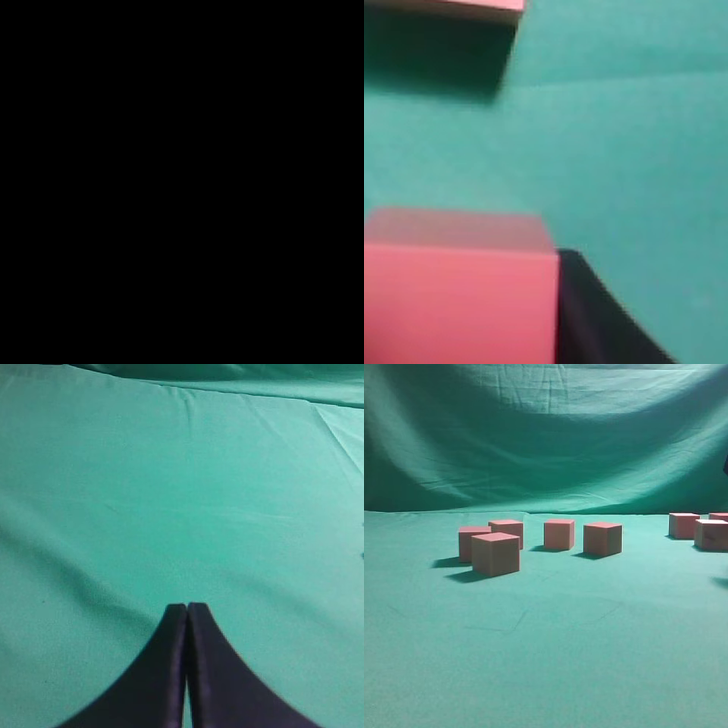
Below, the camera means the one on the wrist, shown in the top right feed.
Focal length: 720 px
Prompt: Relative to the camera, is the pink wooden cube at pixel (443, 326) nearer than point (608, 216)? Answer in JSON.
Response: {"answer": true}

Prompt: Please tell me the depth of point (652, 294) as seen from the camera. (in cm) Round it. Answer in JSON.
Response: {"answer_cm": 14}

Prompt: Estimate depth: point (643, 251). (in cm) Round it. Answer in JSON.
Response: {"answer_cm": 13}

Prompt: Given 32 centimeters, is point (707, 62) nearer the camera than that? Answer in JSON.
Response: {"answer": true}

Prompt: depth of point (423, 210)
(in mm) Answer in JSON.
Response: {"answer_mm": 128}

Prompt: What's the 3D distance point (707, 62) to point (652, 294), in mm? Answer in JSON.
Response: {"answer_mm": 42}

